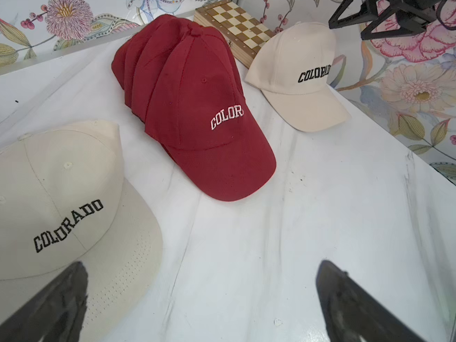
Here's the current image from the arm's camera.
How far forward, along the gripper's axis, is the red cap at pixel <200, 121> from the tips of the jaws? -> 23.9 centimetres.
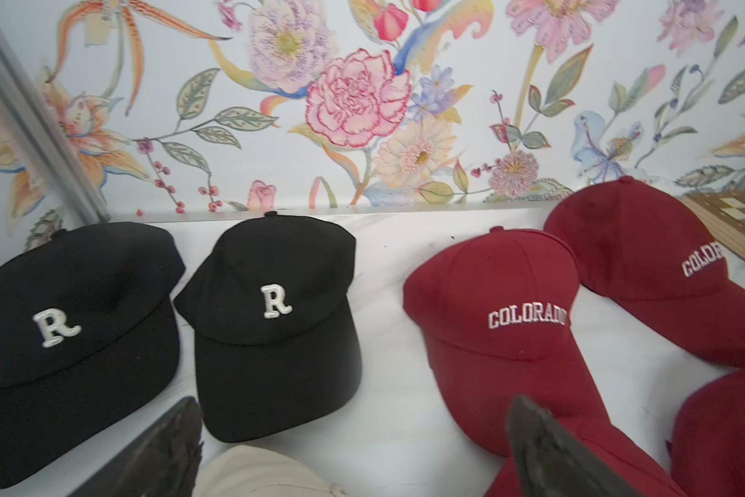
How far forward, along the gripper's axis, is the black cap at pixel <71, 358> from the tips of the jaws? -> 15.1 centimetres.
